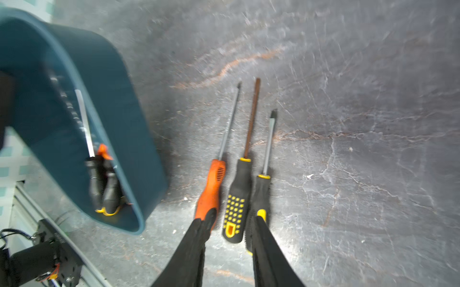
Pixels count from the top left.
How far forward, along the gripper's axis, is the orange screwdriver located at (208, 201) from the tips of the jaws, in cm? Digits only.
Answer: 8.5
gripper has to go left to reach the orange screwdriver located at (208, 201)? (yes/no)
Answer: Yes.
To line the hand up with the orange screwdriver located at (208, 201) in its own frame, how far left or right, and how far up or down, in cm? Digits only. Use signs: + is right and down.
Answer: [-2.4, 6.8]
